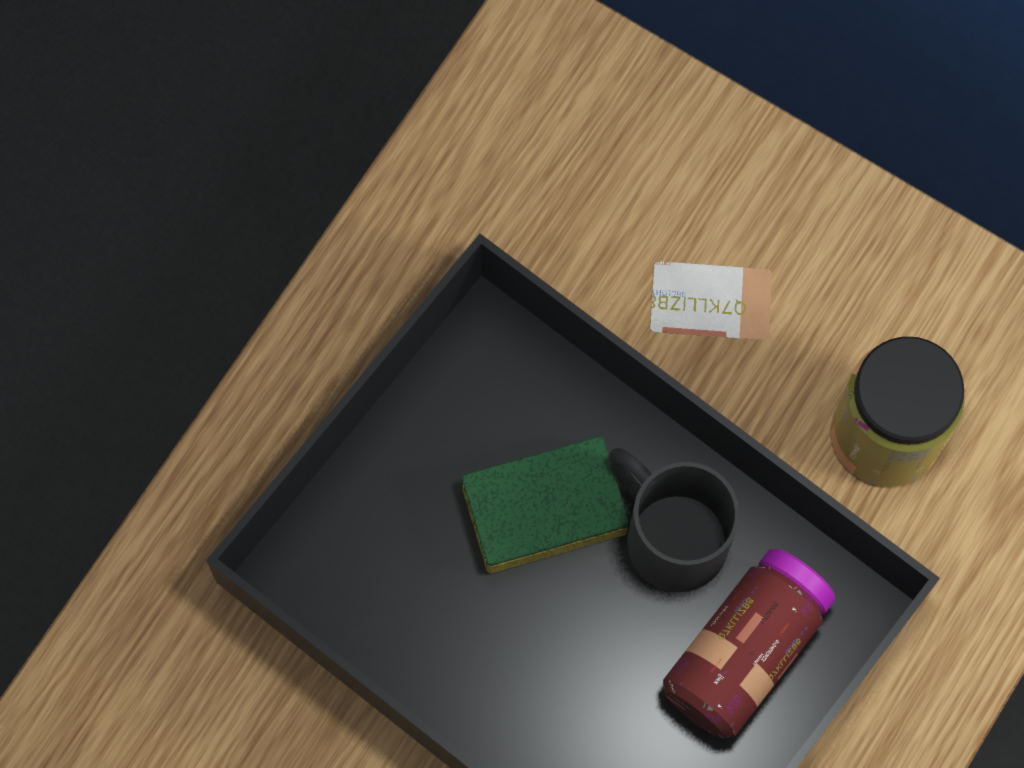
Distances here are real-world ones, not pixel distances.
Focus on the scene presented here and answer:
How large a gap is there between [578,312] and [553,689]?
26.4 centimetres

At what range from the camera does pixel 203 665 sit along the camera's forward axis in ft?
6.379

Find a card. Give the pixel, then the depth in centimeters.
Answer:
(711, 300), 202.0 centimeters

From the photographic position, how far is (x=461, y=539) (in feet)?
6.455

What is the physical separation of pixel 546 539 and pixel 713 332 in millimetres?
205

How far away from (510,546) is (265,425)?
20.3cm

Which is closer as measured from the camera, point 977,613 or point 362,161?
point 977,613

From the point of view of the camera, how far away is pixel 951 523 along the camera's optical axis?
1.976 meters

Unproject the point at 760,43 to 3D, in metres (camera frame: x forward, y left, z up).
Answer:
(2.426, -0.217, 0.298)

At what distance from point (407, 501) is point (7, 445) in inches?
32.09

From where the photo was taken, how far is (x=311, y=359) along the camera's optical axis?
200.6cm

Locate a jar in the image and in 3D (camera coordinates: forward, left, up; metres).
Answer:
[898, 411], at (1.869, -0.260, -0.019)

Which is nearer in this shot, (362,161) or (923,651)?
(923,651)

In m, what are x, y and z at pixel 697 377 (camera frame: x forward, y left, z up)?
(2.005, -0.134, 0.005)

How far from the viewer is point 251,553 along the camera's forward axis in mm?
1964

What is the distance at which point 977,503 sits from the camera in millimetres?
1981

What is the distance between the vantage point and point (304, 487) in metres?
1.976

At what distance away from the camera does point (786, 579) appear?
1.901 metres
